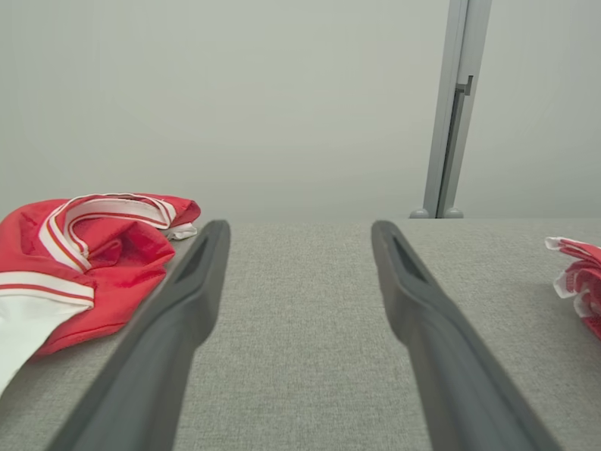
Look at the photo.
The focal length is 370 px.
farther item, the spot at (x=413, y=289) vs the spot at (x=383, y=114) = spot at (x=383, y=114)
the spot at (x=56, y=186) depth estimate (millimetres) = 754
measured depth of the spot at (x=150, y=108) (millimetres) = 672
